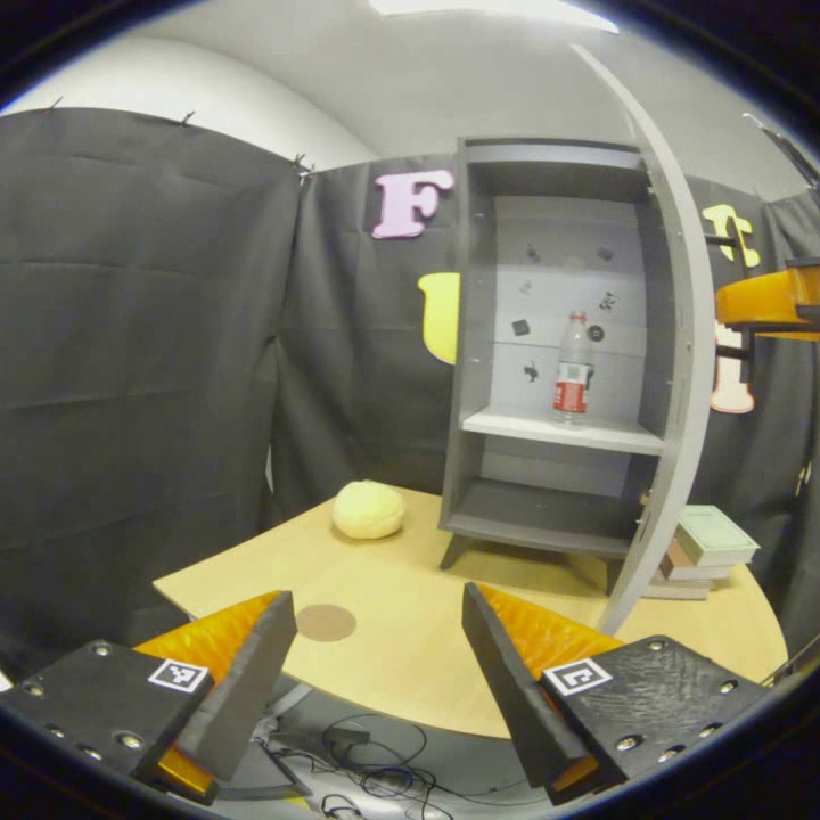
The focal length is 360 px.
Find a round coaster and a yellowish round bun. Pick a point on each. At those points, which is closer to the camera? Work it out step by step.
Round coaster: pixel (322, 622), depth: about 50.5 cm
Yellowish round bun: pixel (368, 508), depth: about 78.2 cm
Depths: 50.5 < 78.2
Closer to the camera: round coaster
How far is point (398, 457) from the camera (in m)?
1.127
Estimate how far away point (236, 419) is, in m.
1.119
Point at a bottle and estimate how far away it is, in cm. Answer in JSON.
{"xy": [576, 349], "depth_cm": 55.8}
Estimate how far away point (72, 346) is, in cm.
68.4
